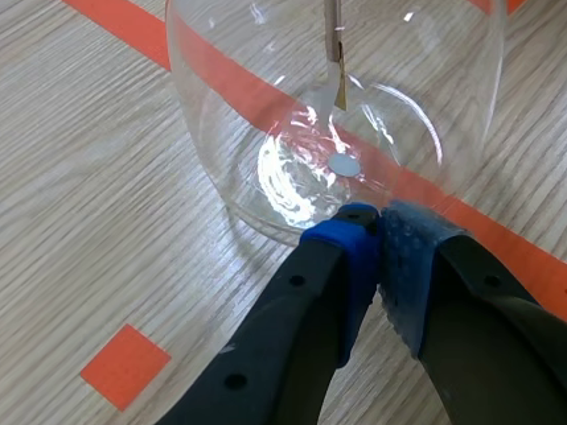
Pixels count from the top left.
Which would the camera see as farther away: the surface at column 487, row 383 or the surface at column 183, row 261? The surface at column 183, row 261
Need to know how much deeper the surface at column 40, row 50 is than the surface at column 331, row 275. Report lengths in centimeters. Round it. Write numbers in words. Fifteen centimetres
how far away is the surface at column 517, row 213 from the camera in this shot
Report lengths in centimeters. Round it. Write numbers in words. Seventeen centimetres
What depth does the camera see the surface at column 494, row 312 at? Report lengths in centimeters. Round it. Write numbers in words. Eight centimetres
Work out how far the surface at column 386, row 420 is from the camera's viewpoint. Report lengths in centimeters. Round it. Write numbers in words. Fourteen centimetres
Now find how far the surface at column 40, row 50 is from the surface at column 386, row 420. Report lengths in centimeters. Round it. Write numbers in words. Twenty-two centimetres
